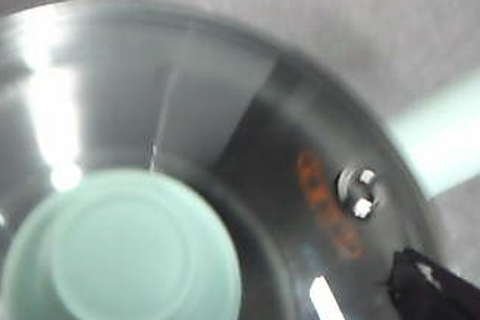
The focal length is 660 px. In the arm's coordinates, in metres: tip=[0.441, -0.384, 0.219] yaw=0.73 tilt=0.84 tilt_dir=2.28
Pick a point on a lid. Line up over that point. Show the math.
Lid: pixel (50, 97)
Going straight down, the gripper lands at: (182, 273)
Offset right in the picture ≈ -0.034 m
Offset up in the picture ≈ 0.058 m
Picture right, in the arm's axes = (cos(yaw), sin(yaw)) = (cos(0.73), sin(0.73)) = (0.745, 0.667)
Picture up, in the arm's axes = (-sin(yaw), cos(yaw)) = (-0.667, 0.745)
Move = offset right × picture right + offset up × picture up = -0.034 × (0.745, 0.667) + 0.058 × (-0.667, 0.745) = (-0.064, 0.021) m
New position = tip + move = (0.441, -0.384) + (-0.064, 0.021) = (0.377, -0.363) m
Distance to move = √((-0.064)² + 0.021²) = 0.067 m
Lined up before moving (within 0.02 m)? 0.067 ≥ 0.02, so no
